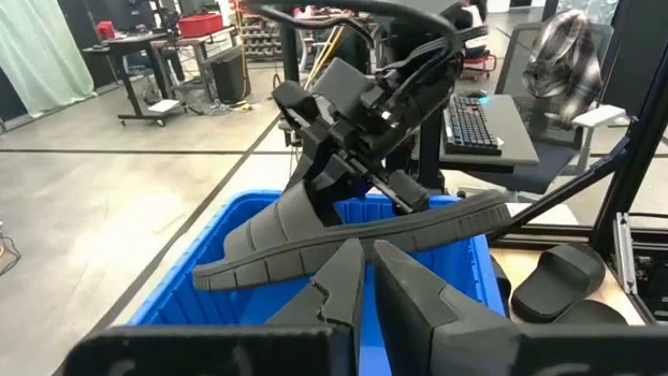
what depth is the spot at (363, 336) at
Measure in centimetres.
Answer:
About 61.1 cm.
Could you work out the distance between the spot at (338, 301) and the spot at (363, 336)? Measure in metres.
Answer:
About 0.599 m.
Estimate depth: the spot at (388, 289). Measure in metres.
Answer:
About 0.082 m.
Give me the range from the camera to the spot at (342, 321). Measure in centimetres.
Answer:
About 5.9 cm.
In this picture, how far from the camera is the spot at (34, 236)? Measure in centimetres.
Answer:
About 259.1 cm.
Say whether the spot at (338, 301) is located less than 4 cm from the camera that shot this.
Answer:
No.
